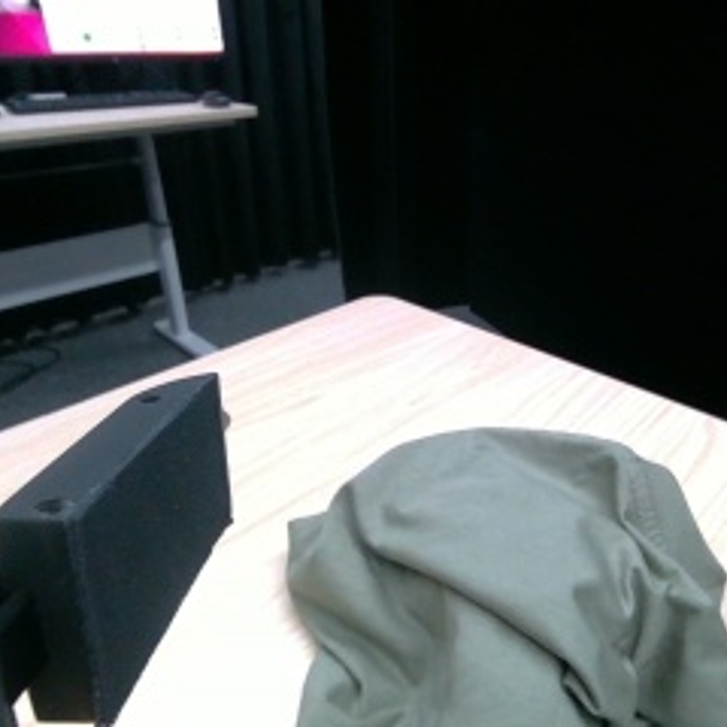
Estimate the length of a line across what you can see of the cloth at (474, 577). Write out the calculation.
Real span ≈ 18.8 cm
Edge pixels: (286, 577), (725, 577)
Span in pixels = 725 − 286 = 439 px
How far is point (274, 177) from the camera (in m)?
2.514
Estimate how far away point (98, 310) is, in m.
2.271
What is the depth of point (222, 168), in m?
2.360
